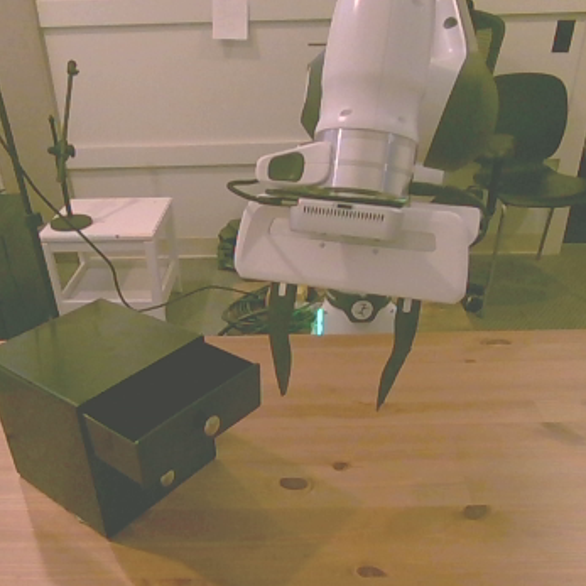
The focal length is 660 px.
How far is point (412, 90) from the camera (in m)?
0.521
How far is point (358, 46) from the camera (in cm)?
51.1
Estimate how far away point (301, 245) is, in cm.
56.8
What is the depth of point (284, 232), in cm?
57.3
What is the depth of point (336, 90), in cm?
52.9
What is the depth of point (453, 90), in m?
0.591
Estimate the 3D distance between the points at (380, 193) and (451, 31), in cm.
24.4
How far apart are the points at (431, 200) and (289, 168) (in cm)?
12.1
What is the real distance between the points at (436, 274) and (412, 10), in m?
0.201
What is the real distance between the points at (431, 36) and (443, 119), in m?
0.085
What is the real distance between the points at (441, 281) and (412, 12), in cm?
20.6
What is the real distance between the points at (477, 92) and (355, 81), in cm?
14.1
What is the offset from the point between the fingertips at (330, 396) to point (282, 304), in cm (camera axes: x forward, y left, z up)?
-1.2, 4.3, 8.1
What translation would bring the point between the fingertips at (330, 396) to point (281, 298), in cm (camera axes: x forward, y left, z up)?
-1.2, 4.5, 8.7
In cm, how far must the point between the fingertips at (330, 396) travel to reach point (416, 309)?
10.8
